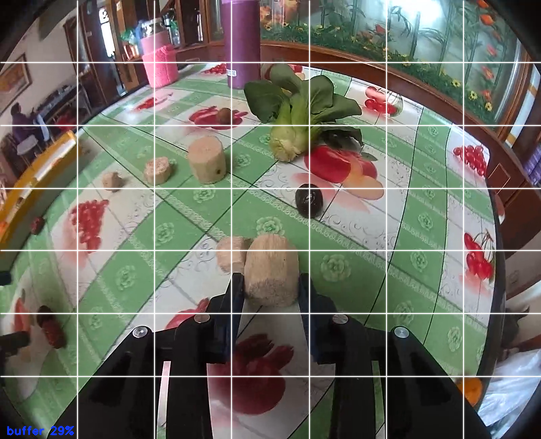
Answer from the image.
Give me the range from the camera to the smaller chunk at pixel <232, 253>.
4.9 inches
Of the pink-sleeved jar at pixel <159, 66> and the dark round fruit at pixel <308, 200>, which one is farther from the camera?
the pink-sleeved jar
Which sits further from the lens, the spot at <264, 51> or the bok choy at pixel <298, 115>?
the spot at <264, 51>
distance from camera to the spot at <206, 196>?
7.0 inches
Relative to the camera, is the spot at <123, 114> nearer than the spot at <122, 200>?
no
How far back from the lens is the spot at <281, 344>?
4.5 inches
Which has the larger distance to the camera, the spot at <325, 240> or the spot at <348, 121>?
the spot at <348, 121>
